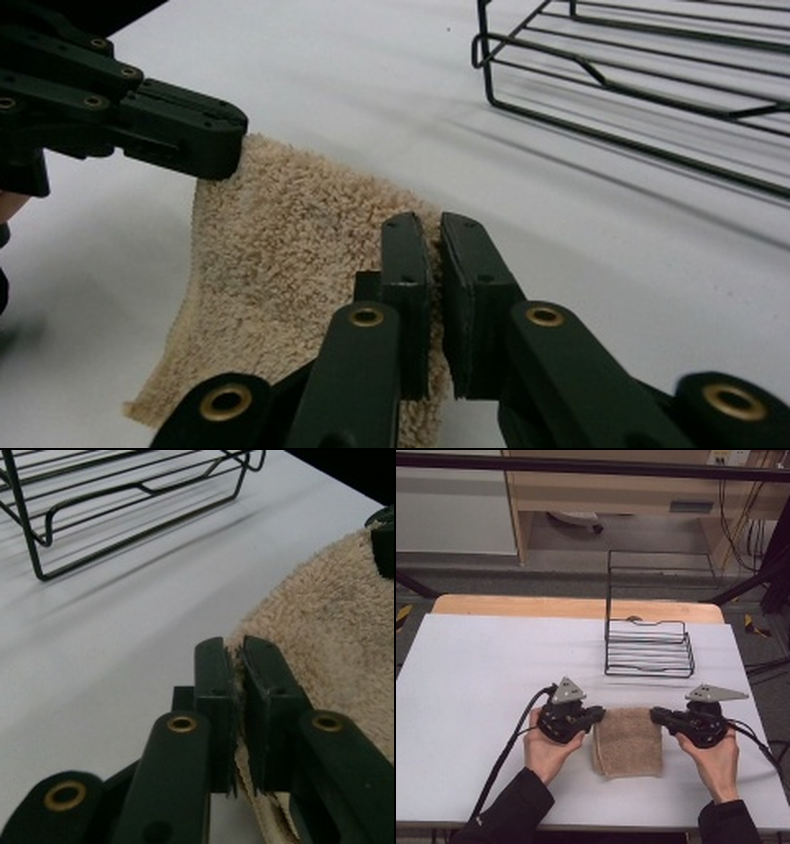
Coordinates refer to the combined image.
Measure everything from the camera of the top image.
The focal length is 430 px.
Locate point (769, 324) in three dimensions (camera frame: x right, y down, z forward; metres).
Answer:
(0.140, 0.038, 0.161)

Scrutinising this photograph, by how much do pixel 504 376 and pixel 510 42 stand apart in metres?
0.219

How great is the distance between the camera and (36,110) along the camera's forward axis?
13.5cm

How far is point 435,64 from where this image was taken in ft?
1.025

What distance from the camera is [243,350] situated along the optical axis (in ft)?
0.526

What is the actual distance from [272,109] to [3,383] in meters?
0.230

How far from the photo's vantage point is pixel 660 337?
16.6 cm

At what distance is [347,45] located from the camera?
1.174 feet

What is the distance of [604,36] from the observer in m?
0.288

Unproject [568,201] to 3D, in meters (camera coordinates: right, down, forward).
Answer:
(0.087, -0.011, 0.214)

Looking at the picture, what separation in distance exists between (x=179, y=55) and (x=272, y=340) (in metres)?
0.380

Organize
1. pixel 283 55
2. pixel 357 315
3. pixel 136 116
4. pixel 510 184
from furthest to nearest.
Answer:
pixel 283 55, pixel 510 184, pixel 136 116, pixel 357 315

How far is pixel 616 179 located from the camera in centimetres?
21.5

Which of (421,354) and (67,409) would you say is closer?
(421,354)

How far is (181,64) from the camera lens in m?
0.408

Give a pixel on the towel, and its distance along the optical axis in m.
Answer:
(288, 258), 0.149 m

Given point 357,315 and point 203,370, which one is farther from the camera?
point 203,370

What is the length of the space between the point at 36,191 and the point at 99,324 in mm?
103
